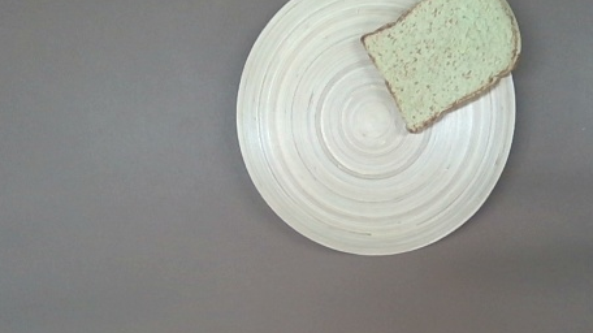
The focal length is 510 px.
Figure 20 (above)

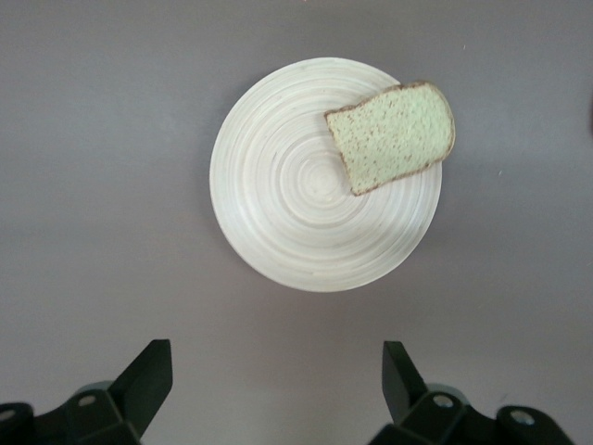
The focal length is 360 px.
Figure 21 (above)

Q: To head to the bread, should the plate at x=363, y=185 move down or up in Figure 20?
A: up
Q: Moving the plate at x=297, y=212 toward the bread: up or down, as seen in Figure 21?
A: up
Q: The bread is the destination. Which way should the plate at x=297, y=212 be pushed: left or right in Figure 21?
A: right
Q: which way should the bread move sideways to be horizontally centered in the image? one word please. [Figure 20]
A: left
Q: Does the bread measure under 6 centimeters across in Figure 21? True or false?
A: false
